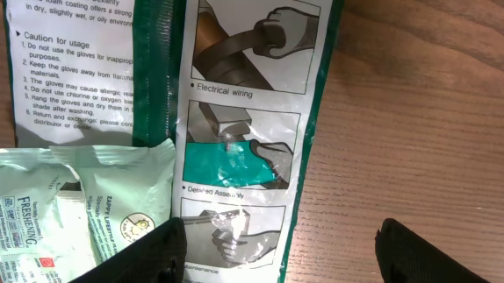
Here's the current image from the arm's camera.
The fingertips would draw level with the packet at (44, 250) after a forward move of 1 cm.
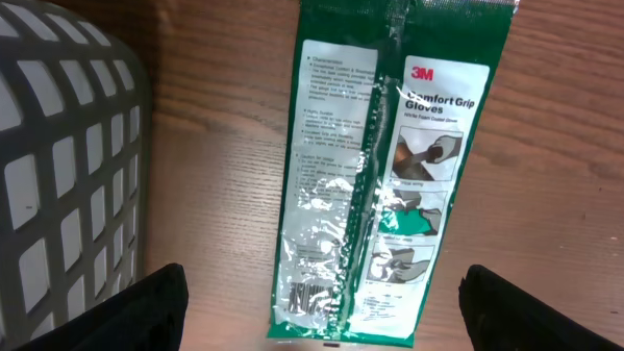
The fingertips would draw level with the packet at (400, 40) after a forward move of 17 cm.
